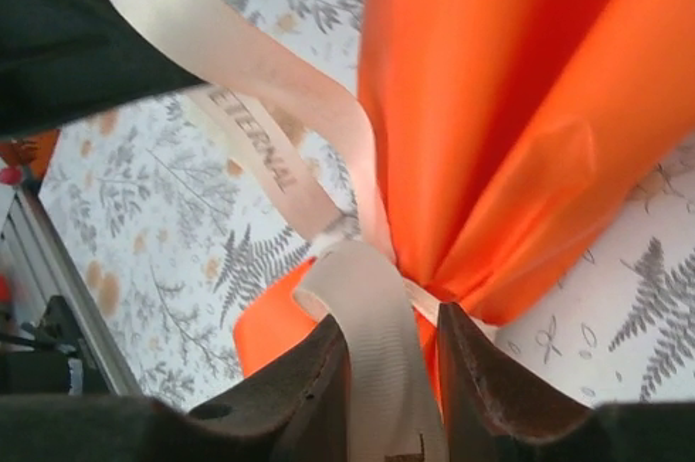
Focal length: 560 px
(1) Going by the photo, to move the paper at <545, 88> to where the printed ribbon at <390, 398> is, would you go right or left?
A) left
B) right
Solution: A)
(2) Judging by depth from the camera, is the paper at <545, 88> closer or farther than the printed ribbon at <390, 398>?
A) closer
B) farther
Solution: B)
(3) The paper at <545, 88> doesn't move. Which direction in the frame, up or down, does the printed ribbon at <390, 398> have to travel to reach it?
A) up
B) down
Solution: A)
